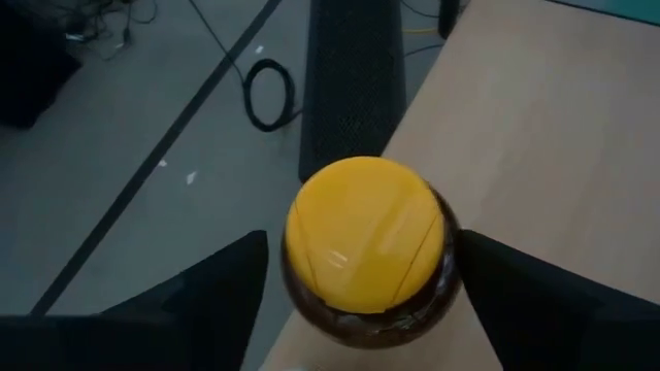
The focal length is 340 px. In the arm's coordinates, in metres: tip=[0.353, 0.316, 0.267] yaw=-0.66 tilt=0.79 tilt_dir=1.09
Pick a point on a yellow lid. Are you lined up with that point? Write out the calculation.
Yellow lid: pixel (365, 221)
Spot straight below the gripper: (363, 246)
Offset right in the image ≈ 0.004 m
Offset up in the image ≈ -0.002 m
Image right, in the arm's axes = (cos(yaw), sin(yaw)) = (cos(-0.66), sin(-0.66)) = (0.790, -0.613)
Image up, in the arm's axes = (-sin(yaw), cos(yaw)) = (0.613, 0.790)
Move = offset right · image right + offset up · image up = 0.004 · (0.790, -0.613) + (-0.002) · (0.613, 0.790) = (0.002, -0.004) m
Goal = tip + move = (0.353, 0.316) + (0.002, -0.004) = (0.355, 0.312) m
Length of the move = √(0.002² + (-0.004)²) = 0.004 m
Lined up (within 0.02 m)? 0.004 < 0.02, so yes
